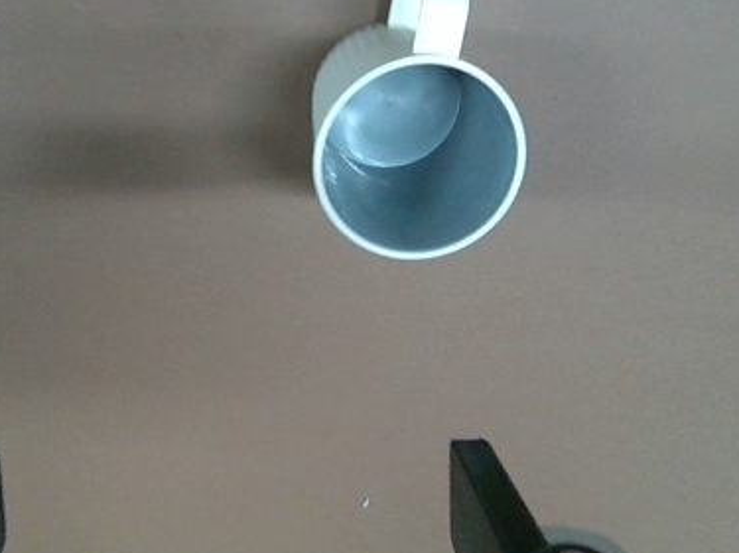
Question: pointing at the white cup: required horizontal and vertical move
(in m)
Answer: right 0.088; up 0.046

Question: How far to go forward till I'm level with the white cup? (in m) Leave out the unit.
Answer: 0.247

